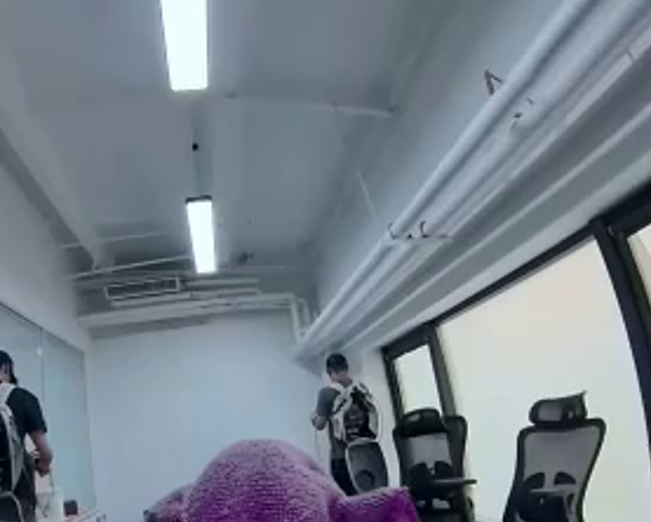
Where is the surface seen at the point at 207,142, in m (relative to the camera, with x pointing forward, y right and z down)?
(2.881, -0.923, -1.007)

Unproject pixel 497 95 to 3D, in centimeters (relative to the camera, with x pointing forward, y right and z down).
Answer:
(125.2, 60.7, -59.8)

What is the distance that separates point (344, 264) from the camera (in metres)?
3.788

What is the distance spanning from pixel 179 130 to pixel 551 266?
2.716 meters

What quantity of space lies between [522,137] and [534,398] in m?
1.528

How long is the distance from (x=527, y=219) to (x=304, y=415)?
3.566 metres

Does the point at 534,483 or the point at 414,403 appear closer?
the point at 534,483

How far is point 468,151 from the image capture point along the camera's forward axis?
145.6 centimetres

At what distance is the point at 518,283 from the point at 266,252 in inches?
117.32

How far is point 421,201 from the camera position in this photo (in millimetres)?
1753

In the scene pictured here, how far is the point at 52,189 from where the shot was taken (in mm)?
2564

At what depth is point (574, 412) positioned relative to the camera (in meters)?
1.559

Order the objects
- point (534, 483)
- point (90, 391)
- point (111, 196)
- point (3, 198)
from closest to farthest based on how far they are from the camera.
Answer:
point (534, 483)
point (3, 198)
point (111, 196)
point (90, 391)

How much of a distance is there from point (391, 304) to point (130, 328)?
3352 mm

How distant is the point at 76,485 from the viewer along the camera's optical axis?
2.678 metres

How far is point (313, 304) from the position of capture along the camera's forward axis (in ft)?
15.537

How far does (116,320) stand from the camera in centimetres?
391.9

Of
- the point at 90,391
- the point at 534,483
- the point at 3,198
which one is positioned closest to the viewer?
the point at 534,483

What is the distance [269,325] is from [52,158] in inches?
127.34

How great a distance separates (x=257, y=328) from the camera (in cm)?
467.5

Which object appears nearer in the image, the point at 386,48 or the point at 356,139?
the point at 386,48

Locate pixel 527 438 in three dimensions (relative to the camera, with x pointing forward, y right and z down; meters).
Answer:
(1.716, 1.152, 0.891)
